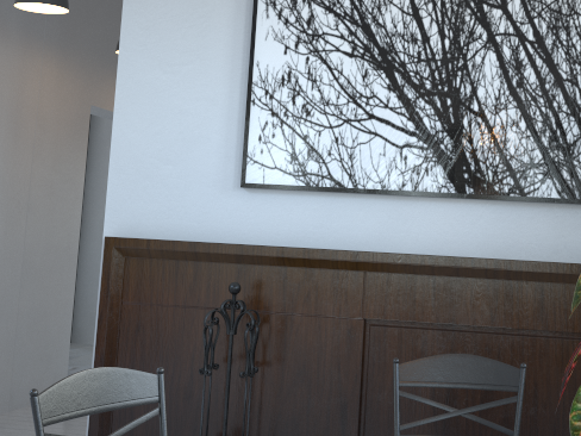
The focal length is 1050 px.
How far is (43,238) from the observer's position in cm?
765

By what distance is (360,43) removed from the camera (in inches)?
199

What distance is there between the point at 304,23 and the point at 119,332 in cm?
175

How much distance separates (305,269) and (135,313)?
867 millimetres

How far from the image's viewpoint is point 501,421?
4.91 m

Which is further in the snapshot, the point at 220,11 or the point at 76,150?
the point at 76,150

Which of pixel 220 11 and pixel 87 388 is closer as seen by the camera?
pixel 87 388

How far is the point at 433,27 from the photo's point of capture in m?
4.98

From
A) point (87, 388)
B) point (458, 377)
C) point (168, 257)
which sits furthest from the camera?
point (168, 257)

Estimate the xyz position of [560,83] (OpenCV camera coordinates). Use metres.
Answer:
(1.26, -0.62, 4.84)

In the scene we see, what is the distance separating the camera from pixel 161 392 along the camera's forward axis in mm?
2705

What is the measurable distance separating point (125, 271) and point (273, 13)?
1450 millimetres

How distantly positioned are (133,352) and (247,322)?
1.90 ft

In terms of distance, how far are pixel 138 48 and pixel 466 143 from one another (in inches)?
67.9

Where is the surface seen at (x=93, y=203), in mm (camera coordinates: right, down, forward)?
(-2085, -172, 11499)

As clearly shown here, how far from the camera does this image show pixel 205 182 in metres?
5.25

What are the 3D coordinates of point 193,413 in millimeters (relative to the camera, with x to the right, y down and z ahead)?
(-453, 921, 5197)

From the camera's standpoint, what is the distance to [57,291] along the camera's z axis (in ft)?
26.1

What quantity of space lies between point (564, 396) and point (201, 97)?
2.25 m

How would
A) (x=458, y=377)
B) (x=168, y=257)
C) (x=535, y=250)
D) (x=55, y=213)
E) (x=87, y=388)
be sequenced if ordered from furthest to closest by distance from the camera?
(x=55, y=213) → (x=168, y=257) → (x=535, y=250) → (x=458, y=377) → (x=87, y=388)

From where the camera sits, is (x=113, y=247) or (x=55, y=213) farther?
(x=55, y=213)

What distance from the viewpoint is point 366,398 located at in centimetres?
505

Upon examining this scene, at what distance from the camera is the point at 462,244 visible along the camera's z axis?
496 centimetres
